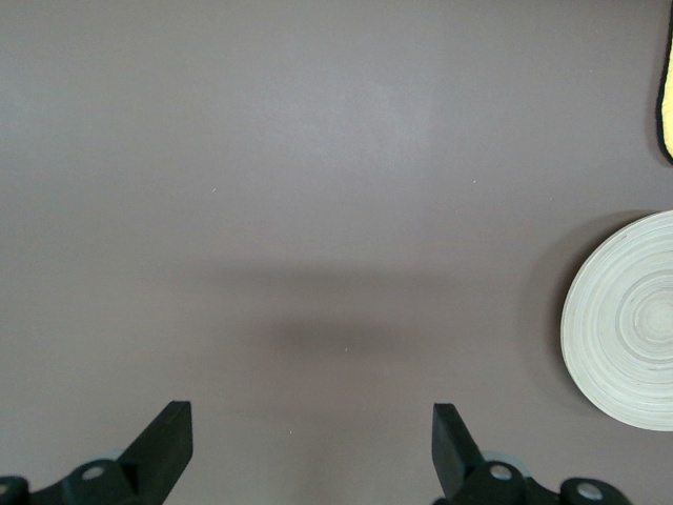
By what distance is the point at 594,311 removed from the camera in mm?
533

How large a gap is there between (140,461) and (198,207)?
457mm

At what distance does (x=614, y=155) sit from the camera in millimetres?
512

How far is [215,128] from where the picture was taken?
516 mm

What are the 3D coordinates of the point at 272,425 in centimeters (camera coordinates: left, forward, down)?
(9.7, 59.1, 24.5)

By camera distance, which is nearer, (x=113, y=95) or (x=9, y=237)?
(x=113, y=95)

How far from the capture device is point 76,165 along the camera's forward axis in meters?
0.53

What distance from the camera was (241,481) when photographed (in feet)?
2.00

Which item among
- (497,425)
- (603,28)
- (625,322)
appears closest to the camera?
(603,28)

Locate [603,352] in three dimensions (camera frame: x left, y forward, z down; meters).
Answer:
(-0.354, 0.543, 0.129)

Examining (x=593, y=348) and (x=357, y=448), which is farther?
(x=357, y=448)

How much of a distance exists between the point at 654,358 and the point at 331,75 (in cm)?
57.0

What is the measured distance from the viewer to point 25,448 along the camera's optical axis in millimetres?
608

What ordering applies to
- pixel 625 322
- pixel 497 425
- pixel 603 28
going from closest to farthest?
pixel 603 28 < pixel 625 322 < pixel 497 425

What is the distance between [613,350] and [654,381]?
0.08m

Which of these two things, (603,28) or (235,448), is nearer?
(603,28)

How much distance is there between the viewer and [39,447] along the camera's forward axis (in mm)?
608

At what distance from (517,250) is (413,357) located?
0.20 meters

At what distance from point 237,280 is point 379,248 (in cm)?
19.6

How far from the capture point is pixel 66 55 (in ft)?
1.65

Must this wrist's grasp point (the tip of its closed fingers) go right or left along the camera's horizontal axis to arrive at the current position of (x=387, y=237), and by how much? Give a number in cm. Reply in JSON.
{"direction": "right", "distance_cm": 7.3}

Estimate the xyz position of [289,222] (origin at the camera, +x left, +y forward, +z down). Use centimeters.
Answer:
(6.6, 53.5, -4.5)

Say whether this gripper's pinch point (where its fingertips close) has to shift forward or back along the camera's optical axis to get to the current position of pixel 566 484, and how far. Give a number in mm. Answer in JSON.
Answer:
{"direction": "back", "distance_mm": 64}

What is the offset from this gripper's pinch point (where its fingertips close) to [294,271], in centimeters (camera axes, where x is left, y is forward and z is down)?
(5.0, 38.3, -4.2)

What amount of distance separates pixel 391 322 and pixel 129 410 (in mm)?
404

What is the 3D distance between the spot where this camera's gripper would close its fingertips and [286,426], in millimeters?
469

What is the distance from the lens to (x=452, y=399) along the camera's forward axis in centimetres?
57.6
